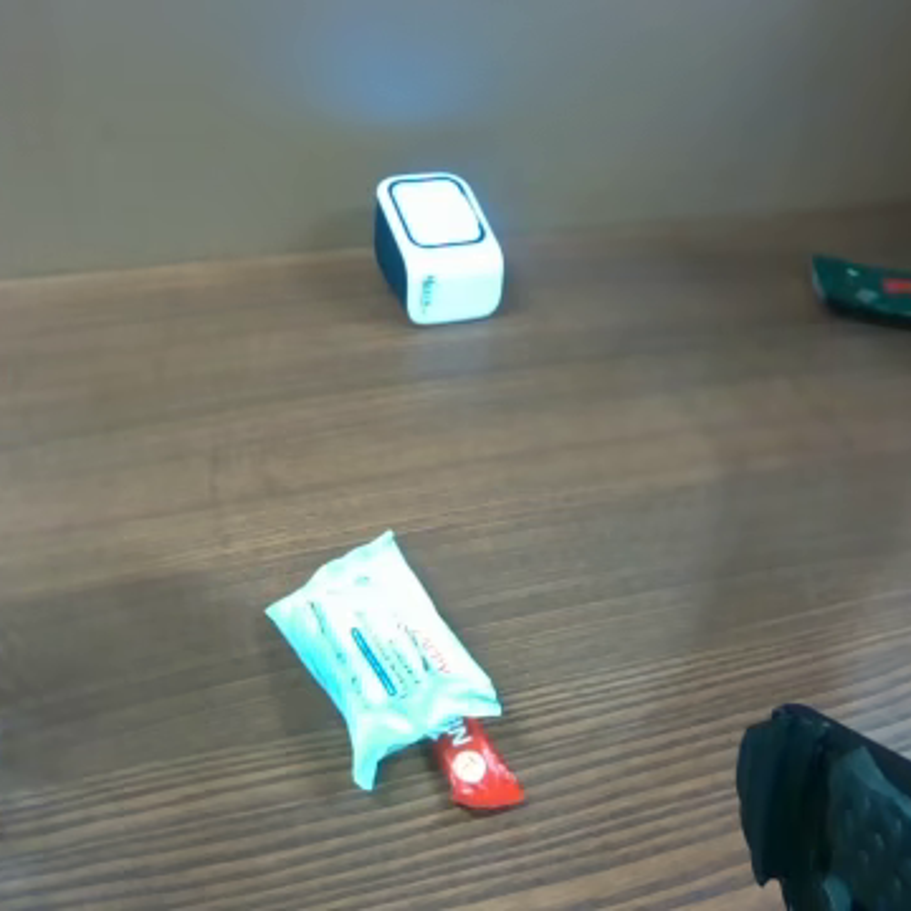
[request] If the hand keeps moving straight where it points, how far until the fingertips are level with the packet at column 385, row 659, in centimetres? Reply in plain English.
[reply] Ignoring sideways offset, the packet at column 385, row 659 is ahead of the fingertips along the tool axis by 25.0 centimetres.
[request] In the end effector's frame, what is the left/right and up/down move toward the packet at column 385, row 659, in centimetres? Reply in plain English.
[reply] To center the packet at column 385, row 659 on the tool axis, the gripper moves 0.7 centimetres to the right and 19.5 centimetres down.
